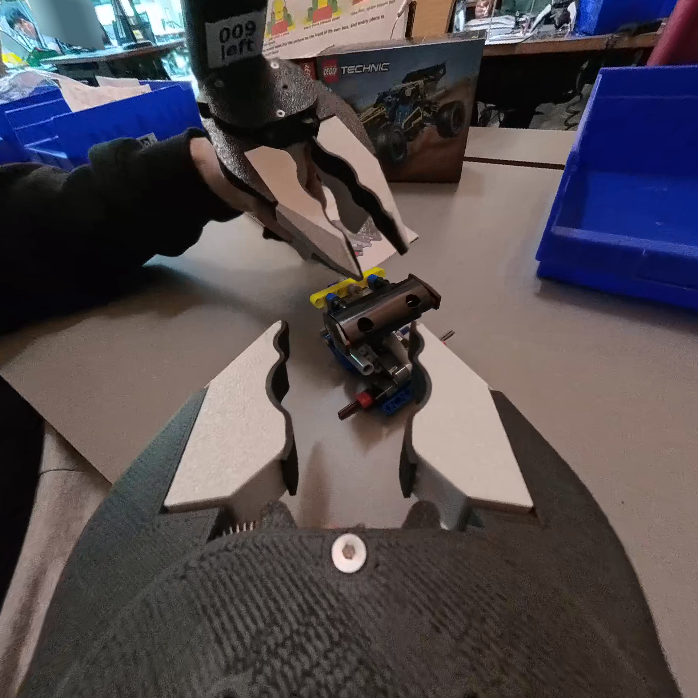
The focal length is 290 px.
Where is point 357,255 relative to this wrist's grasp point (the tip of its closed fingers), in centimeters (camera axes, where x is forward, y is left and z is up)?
(16.4, -1.0, 8.6)

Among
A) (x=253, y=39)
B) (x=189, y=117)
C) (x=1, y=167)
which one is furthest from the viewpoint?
(x=189, y=117)

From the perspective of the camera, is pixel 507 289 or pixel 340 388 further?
pixel 507 289

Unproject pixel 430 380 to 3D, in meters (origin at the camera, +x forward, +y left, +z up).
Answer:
(0.094, -0.026, -0.010)

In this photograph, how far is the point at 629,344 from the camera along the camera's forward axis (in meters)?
0.216

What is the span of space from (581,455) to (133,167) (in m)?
0.382

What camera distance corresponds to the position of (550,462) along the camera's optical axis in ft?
0.227

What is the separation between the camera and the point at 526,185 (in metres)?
0.392

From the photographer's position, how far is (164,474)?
0.216 ft

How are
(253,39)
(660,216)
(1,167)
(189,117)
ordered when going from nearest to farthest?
(253,39) < (1,167) < (660,216) < (189,117)

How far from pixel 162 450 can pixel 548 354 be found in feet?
0.797

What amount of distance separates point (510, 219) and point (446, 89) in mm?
169

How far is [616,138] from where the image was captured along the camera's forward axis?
1.198 feet

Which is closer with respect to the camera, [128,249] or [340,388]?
[340,388]

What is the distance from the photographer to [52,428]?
0.257 m

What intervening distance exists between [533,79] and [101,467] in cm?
193.7

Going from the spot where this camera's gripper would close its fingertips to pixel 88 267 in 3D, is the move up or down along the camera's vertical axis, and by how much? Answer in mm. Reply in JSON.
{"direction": "up", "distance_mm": 62}

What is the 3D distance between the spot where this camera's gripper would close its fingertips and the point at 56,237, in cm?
28.8

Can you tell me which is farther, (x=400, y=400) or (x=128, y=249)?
(x=128, y=249)

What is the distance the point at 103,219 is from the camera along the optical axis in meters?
0.255

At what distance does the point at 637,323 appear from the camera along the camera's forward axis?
8.95 inches

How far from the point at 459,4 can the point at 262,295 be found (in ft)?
7.330

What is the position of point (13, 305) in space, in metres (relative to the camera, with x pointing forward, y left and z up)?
(0.275, 0.315, 0.041)

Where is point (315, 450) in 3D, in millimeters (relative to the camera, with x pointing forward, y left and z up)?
(187, 21, -65)

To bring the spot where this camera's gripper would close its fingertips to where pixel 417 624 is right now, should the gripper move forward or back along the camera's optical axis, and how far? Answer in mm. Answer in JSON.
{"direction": "back", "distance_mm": 110}

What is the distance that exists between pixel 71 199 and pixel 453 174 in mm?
428

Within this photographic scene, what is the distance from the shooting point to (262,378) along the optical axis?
0.094 metres
